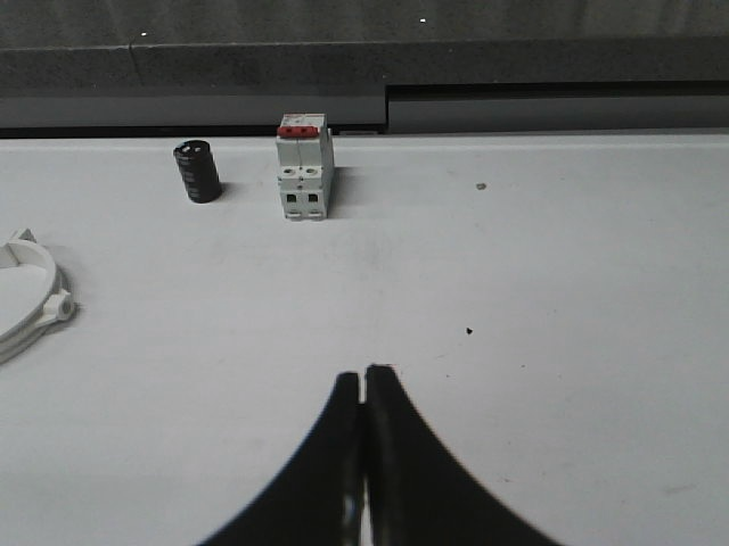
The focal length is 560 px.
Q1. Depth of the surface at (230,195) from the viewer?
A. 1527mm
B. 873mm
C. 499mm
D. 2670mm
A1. C.

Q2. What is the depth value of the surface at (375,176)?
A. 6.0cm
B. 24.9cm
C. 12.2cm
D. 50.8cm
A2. D.

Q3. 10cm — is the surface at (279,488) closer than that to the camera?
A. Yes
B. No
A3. A.

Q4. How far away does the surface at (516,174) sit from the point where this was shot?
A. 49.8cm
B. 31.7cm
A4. A.

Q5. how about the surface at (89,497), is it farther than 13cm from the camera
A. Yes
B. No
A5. A.

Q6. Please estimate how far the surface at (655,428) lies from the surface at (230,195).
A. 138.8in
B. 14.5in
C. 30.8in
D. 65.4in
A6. B.

